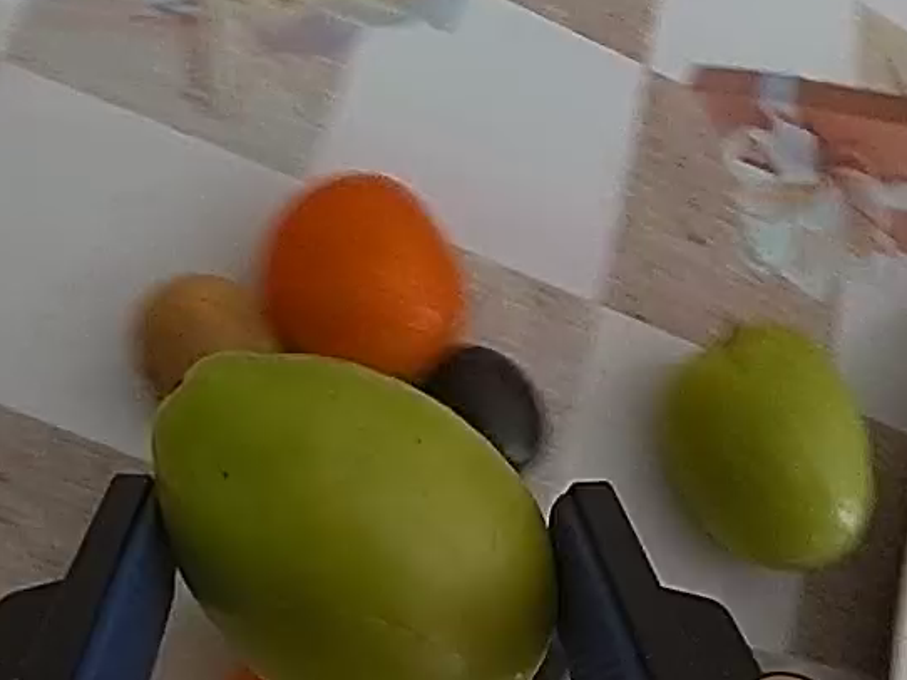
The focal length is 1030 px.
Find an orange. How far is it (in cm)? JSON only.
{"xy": [363, 278], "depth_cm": 16.3}
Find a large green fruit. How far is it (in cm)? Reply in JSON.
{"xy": [374, 558], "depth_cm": 9.9}
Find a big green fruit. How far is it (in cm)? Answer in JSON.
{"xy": [763, 437], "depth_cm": 17.5}
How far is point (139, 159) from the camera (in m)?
0.19
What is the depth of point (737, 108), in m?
0.24
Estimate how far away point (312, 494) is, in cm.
10.1
